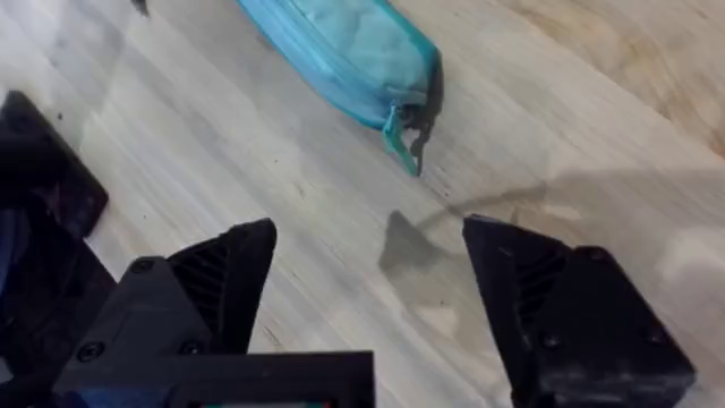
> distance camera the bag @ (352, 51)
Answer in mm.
252
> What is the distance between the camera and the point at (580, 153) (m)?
0.278
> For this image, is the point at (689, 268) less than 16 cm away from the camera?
No
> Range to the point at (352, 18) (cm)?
26.6
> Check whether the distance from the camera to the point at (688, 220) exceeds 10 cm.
Yes
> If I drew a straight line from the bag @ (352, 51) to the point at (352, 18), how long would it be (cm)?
3.0
